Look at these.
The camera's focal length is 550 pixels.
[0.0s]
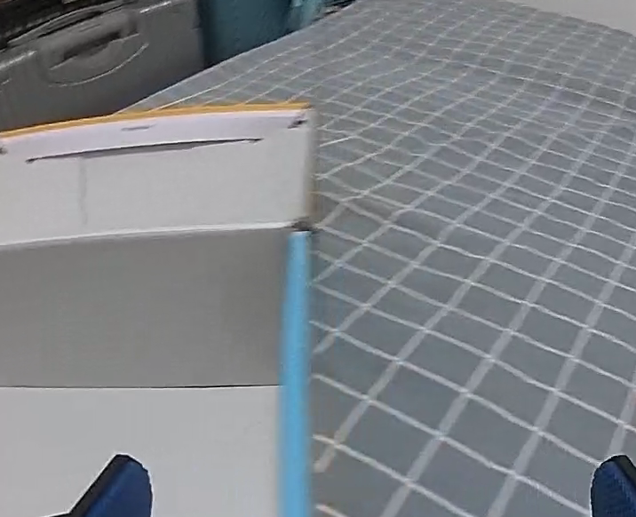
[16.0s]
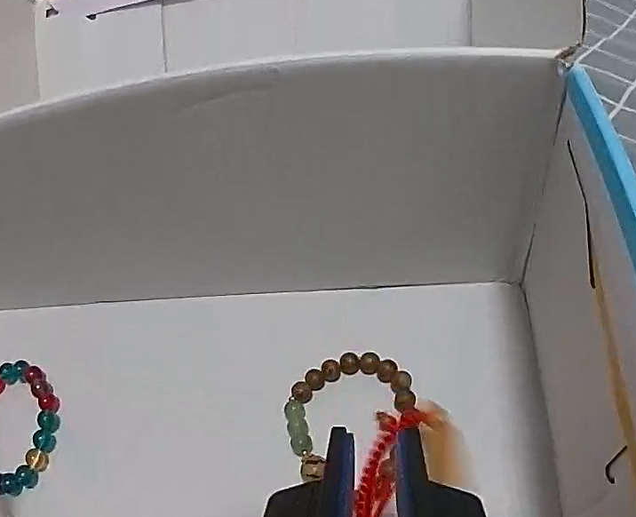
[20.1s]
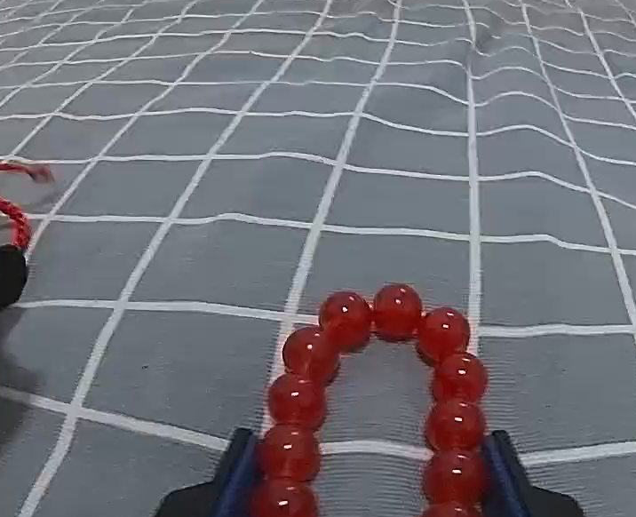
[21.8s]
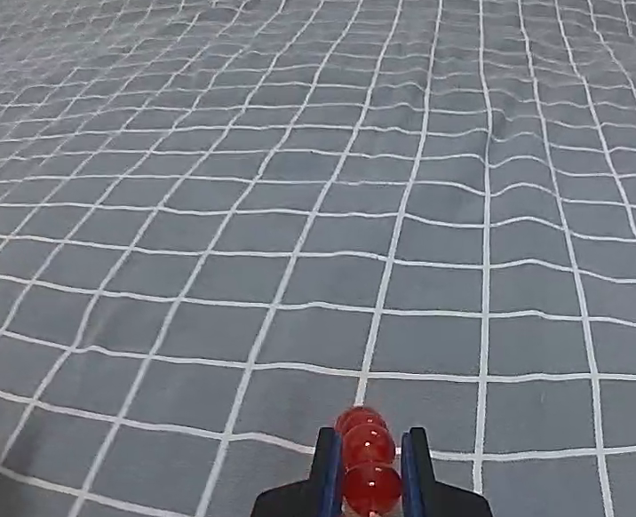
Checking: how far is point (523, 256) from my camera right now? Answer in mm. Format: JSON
{"result_mm": 277}
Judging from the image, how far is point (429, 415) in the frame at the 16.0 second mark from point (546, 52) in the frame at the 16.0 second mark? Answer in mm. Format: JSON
{"result_mm": 142}
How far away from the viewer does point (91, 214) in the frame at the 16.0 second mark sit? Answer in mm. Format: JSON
{"result_mm": 217}
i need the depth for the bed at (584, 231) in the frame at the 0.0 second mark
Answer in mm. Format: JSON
{"result_mm": 483}
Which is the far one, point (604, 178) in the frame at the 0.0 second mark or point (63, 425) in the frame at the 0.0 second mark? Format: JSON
{"result": "point (604, 178) in the frame at the 0.0 second mark"}
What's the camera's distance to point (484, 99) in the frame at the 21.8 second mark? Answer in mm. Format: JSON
{"result_mm": 428}
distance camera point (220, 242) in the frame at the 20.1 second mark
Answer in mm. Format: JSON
{"result_mm": 167}
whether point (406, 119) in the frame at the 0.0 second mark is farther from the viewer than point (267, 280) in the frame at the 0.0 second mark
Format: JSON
{"result": true}
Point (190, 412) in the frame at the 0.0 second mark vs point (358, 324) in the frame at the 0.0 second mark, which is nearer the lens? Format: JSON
{"result": "point (190, 412) in the frame at the 0.0 second mark"}
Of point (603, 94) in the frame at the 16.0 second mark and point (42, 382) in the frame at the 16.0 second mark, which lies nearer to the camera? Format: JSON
{"result": "point (42, 382) in the frame at the 16.0 second mark"}
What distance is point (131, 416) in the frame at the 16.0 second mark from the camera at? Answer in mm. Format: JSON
{"result_mm": 227}
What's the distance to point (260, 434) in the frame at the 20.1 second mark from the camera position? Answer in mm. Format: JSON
{"result_mm": 118}
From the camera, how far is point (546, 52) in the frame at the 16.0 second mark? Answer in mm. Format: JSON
{"result_mm": 153}
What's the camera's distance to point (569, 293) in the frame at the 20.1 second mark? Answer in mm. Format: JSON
{"result_mm": 150}
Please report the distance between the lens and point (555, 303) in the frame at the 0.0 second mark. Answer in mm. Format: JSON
{"result_mm": 395}
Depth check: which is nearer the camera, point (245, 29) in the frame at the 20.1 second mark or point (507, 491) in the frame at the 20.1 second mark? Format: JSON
{"result": "point (507, 491) in the frame at the 20.1 second mark"}
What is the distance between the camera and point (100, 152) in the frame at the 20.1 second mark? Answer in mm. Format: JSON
{"result_mm": 214}
